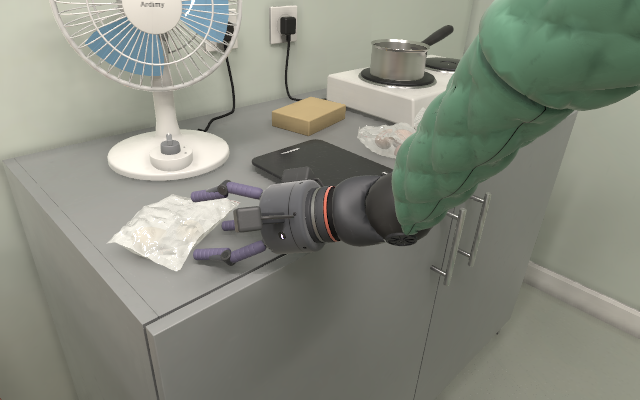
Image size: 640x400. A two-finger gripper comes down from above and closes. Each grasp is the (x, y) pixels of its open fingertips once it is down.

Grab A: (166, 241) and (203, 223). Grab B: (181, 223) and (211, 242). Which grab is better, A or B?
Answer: B

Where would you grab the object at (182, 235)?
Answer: [[173, 224], [205, 247]]

